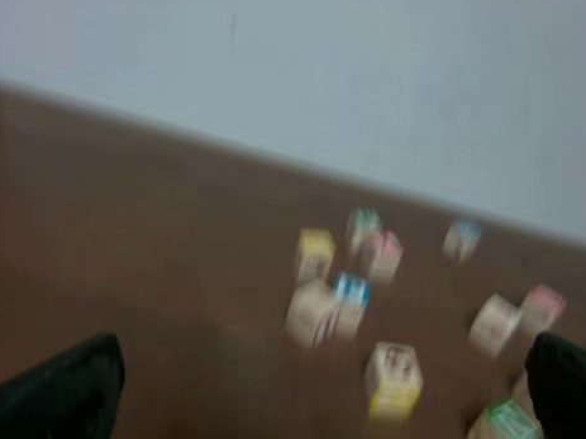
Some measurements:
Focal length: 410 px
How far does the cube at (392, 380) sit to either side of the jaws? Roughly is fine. Right: 49 millimeters.
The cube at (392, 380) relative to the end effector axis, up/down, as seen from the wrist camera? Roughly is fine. Down: 152 millimeters.
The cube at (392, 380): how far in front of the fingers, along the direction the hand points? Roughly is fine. Approximately 128 millimeters.
